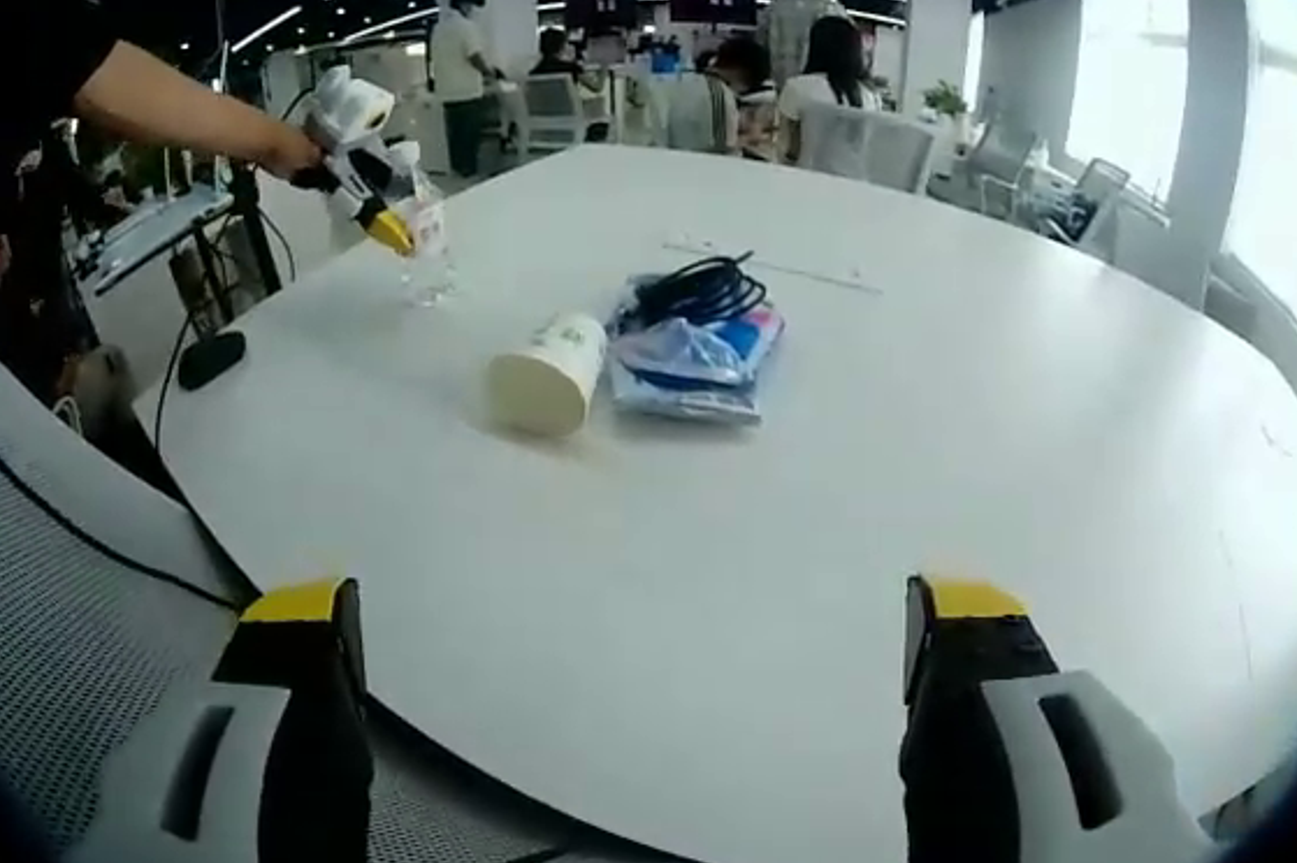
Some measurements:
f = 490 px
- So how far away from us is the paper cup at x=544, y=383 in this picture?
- approx. 31.6 cm
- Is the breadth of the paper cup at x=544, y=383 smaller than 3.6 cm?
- no
